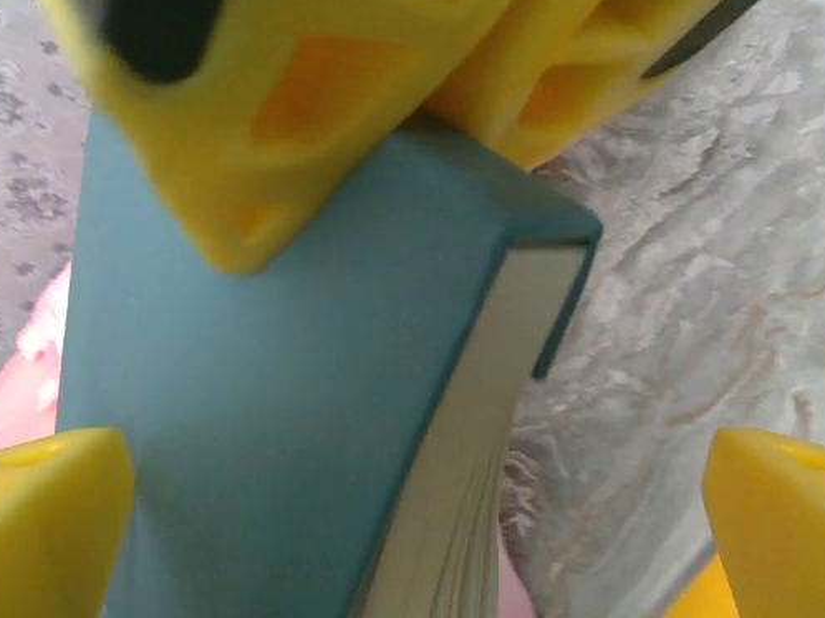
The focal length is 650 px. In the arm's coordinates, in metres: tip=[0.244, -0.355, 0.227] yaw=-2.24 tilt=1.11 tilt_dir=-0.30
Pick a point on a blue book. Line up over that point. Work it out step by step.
Blue book: at (312, 410)
Spot straight below the gripper: (416, 465)
Error right in the picture ≈ 0.009 m, after correcting for the viewing angle (in raw pixels, the point is left of the landing spot)
Error up in the picture ≈ 0.000 m
Picture right, in the arm's axes = (cos(yaw), sin(yaw)) = (cos(-2.24), sin(-2.24)) = (-0.620, -0.784)
Picture up, in the arm's axes = (-sin(yaw), cos(yaw)) = (0.784, -0.620)
Move = error right × picture right + error up × picture up = 0.009 × (-0.620, -0.784) + 0.000 × (0.784, -0.620) = (-0.006, -0.007) m
Target = tip + move = (0.244, -0.355) + (-0.006, -0.007) = (0.238, -0.362) m
Distance to move = √((-0.006)² + (-0.007)²) = 0.009 m
Already lined up (within 0.02 m)? 0.009 < 0.02, so yes
